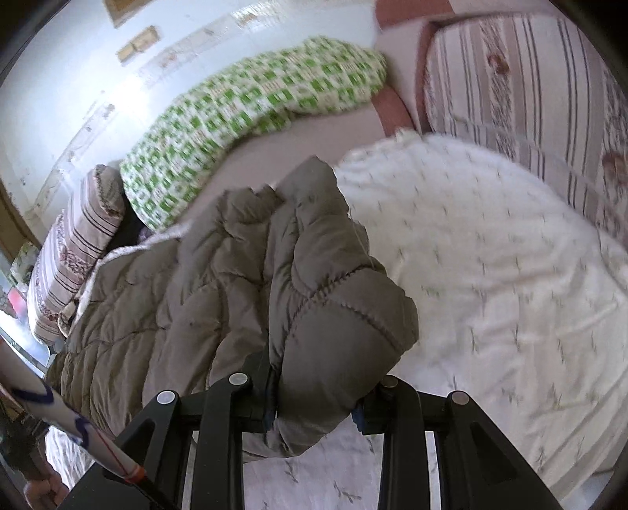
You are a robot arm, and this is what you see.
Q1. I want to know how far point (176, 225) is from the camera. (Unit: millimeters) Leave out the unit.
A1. 561

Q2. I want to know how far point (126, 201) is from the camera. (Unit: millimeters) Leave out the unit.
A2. 607

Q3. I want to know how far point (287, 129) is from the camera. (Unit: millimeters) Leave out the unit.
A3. 511

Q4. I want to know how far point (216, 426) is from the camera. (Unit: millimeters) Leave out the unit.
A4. 49

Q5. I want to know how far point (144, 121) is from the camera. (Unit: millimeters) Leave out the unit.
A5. 619

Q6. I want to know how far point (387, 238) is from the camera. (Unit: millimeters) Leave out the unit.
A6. 308

